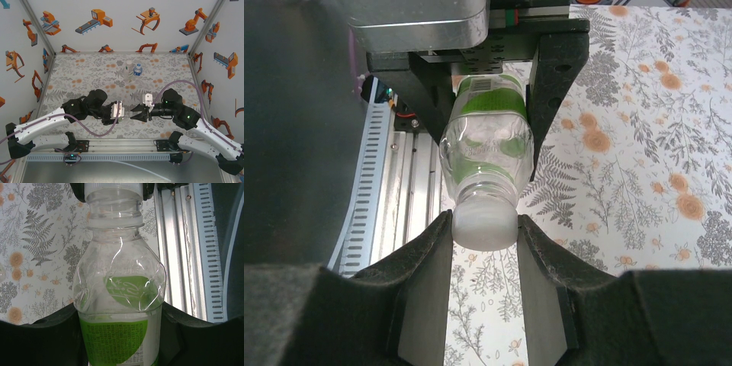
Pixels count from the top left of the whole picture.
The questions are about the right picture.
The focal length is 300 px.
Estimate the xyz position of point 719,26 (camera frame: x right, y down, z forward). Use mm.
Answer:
(505, -342, 654)

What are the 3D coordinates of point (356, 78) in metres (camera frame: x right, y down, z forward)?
(-0.236, -0.184, 0.529)

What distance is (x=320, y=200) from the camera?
1.419 ft

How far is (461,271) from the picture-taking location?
1.303 ft

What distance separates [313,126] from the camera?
489 millimetres

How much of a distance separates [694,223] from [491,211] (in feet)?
1.43

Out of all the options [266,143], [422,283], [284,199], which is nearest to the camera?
[422,283]

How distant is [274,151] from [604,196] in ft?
1.69

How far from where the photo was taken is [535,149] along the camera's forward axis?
7.96 inches

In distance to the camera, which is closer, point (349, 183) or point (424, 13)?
point (424, 13)

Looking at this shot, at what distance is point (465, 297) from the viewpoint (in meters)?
0.38

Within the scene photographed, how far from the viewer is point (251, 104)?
50.2 cm

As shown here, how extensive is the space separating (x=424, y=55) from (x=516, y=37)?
0.07m

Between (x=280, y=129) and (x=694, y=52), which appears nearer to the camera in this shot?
(x=280, y=129)

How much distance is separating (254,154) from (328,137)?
0.363 ft

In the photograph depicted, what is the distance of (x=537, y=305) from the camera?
86 millimetres

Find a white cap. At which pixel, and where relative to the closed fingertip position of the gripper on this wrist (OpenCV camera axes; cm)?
[484, 227], offset (0.0, 0.1, -1.4)

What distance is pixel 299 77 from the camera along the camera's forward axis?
0.53 m
